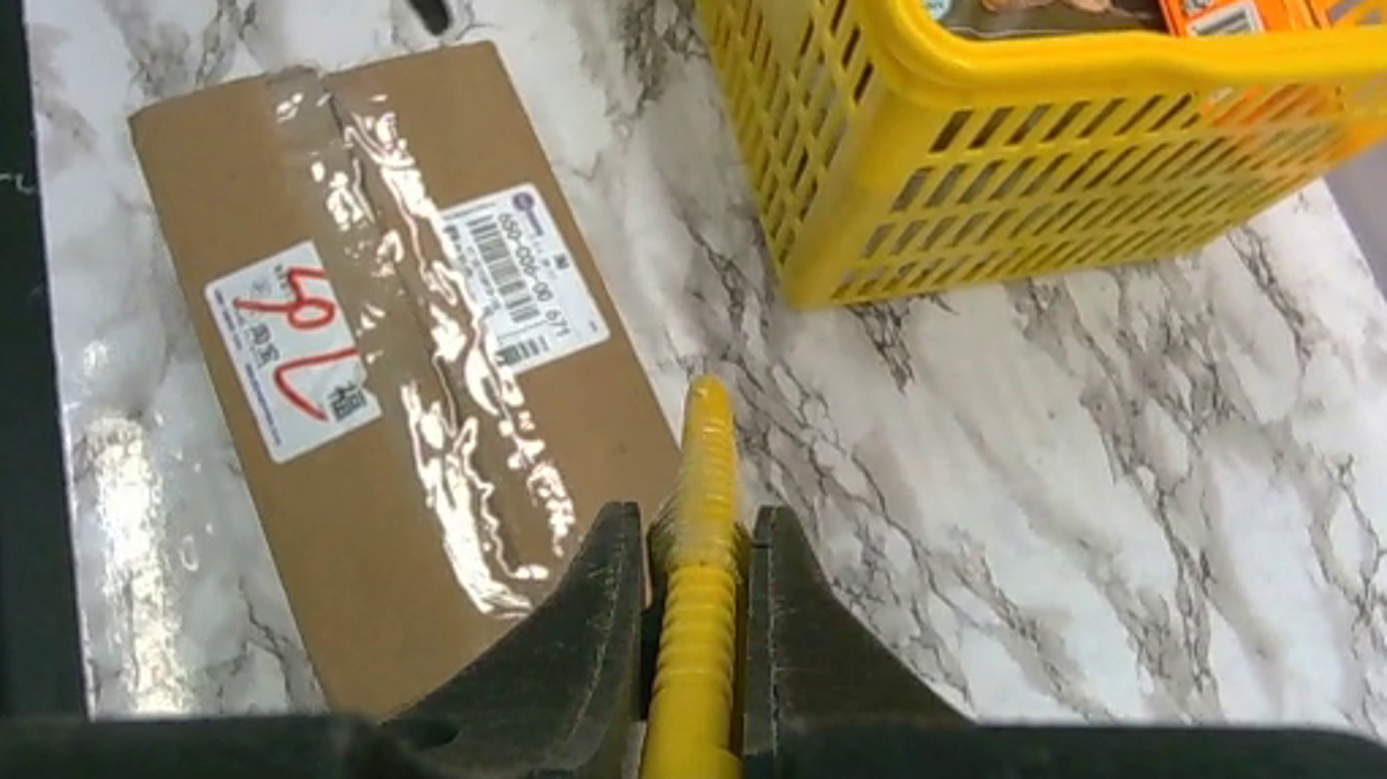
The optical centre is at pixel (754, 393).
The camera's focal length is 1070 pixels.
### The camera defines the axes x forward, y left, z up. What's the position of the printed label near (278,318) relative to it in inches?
15.2, 6.8, 1.1

